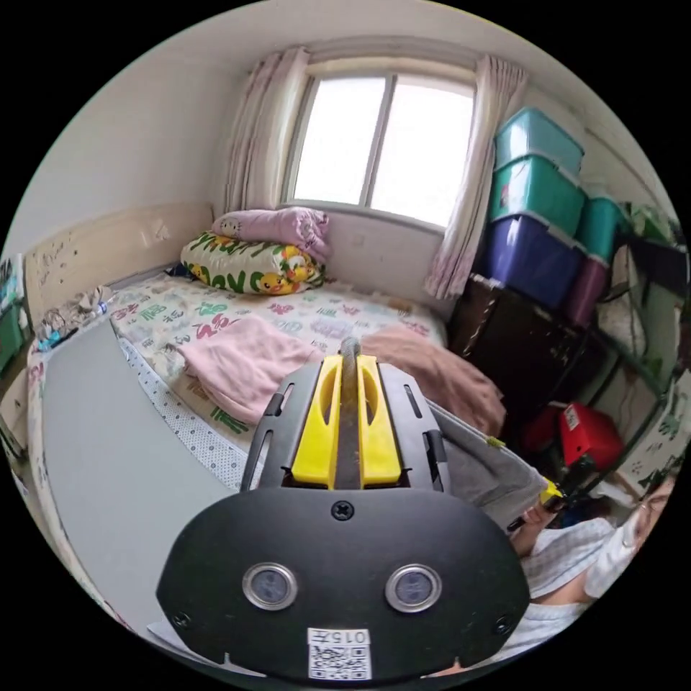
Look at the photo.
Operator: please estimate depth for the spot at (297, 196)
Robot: 245 cm
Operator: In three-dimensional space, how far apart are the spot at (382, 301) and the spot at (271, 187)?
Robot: 216 cm
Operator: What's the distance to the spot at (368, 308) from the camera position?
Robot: 193 cm
